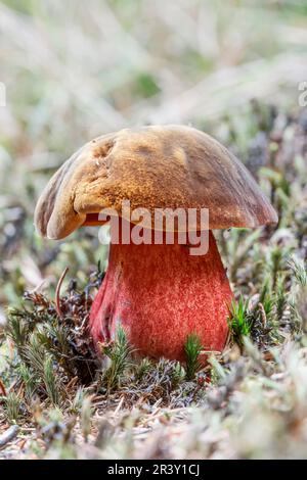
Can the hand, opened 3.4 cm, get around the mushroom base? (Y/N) N
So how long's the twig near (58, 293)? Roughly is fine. Maybe 2 cm.
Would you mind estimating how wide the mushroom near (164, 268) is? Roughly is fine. Somewhere near 10 cm.
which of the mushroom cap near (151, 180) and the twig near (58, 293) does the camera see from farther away The twig is further away.
